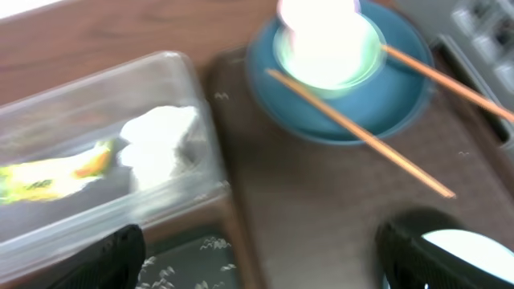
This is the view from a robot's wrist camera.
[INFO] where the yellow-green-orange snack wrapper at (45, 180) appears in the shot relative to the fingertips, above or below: above
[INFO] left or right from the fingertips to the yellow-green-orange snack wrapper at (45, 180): left
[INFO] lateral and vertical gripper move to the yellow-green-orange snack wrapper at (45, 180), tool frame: left by 25.0 cm, down by 9.8 cm
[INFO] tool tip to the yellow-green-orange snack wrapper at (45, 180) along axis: 18.3 cm
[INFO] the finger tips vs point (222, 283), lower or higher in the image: higher
